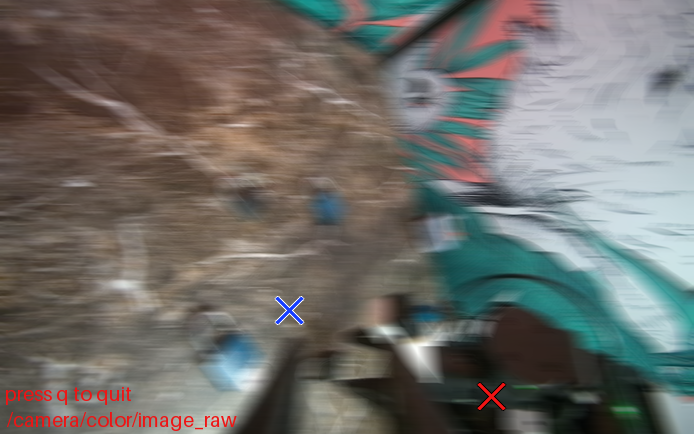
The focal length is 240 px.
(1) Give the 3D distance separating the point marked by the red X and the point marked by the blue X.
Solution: 23.5 centimetres
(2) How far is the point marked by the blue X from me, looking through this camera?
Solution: 30.7 centimetres
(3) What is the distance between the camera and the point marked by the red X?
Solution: 24.9 centimetres
